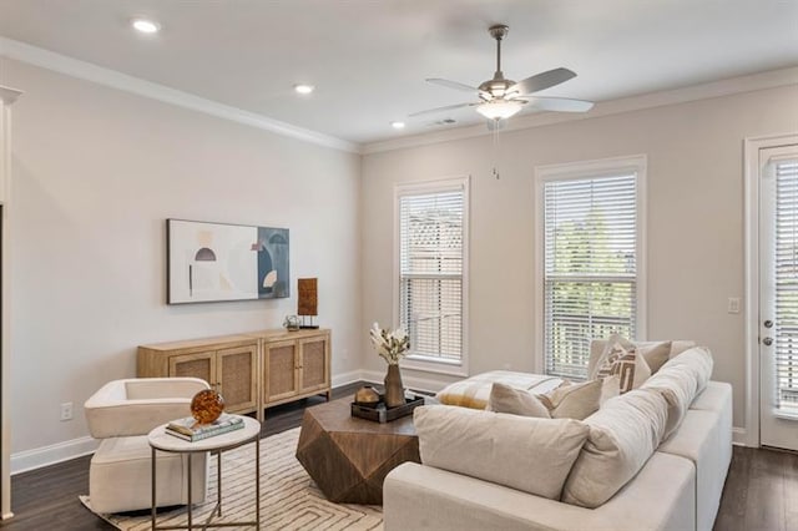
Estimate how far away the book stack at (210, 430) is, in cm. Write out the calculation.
Edge pixels: (167, 432), (244, 421)
Real size ≈ 39.1 cm
Apparent size = √((244 - 167)² + (432 - 421)²) = 78 px
Focal length ≈ 520 px
Distance from the camera = focal length · real size / apparent size = 520 · 39.1 / 78 = 260.7 cm
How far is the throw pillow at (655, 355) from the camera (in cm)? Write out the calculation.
Edge pixels: (639, 347), (671, 347)
Real size ≈ 22.7 cm
Apparent size = 671 - 639 = 32 px
Distance from the camera = focal length · real size / apparent size = 520 · 22.7 / 32 = 368.9 cm
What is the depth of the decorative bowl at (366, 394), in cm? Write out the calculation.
Edge pixels: (354, 395), (379, 395)
Real size ≈ 16.5 cm
Apparent size = 379 - 354 = 25 px
Distance from the camera = focal length · real size / apparent size = 520 · 16.5 / 25 = 343.2 cm
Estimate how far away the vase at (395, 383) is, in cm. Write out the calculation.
Edge pixels: (392, 363), (395, 406)
Real size ≈ 27.8 cm
Apparent size = √((395 - 392)² + (406 - 363)²) = 43 px
Distance from the camera = focal length · real size / apparent size = 520 · 27.8 / 43 = 336.2 cm
